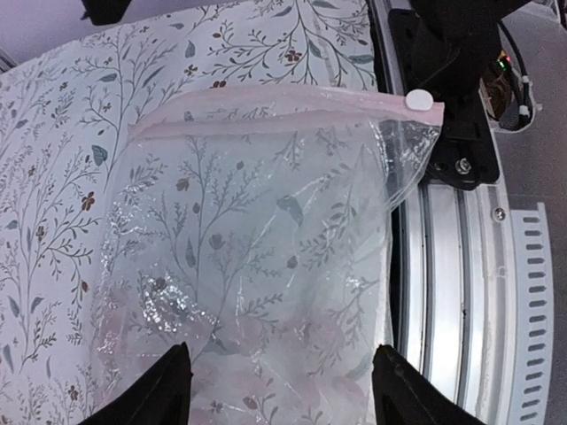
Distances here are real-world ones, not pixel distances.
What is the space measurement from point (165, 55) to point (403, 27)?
0.836ft

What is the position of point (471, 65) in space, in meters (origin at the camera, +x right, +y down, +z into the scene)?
(0.128, -0.095, 0.159)

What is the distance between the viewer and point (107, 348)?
20.0cm

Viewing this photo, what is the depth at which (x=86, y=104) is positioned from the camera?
0.951 ft

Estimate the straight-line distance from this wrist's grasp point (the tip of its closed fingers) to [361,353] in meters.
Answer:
0.107

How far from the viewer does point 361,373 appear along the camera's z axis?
0.172 m

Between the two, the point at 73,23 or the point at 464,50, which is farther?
the point at 73,23

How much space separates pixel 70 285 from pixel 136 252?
0.083 m

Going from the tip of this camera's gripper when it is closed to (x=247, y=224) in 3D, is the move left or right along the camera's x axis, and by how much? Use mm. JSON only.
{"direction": "left", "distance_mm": 24}

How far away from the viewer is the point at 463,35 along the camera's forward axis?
0.131 meters

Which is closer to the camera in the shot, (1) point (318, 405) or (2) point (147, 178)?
(1) point (318, 405)

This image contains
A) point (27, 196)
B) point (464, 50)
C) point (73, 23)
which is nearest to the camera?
point (464, 50)

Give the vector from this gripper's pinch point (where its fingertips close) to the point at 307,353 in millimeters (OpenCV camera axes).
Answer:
(17, 43, 88)

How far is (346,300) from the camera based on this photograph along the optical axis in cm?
18.9

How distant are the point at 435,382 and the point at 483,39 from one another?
0.715 ft

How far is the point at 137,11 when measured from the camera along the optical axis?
1.114 ft

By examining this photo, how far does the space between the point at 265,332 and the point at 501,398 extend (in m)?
0.182

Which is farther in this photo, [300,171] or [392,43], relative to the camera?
[392,43]

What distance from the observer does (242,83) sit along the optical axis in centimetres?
25.7

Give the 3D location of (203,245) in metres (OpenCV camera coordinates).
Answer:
(-0.057, 0.027, 0.215)

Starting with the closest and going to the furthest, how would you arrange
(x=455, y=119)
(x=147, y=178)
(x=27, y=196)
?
1. (x=455, y=119)
2. (x=147, y=178)
3. (x=27, y=196)

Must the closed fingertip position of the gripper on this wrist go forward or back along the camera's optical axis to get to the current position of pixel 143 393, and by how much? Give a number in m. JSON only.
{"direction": "back", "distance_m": 0.032}

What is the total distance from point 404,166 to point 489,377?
16.6 centimetres

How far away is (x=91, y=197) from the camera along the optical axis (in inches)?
9.67

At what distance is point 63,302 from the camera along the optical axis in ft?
0.715

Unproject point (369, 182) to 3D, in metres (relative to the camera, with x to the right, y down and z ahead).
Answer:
(0.064, -0.019, 0.212)

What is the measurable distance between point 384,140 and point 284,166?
7.9 centimetres
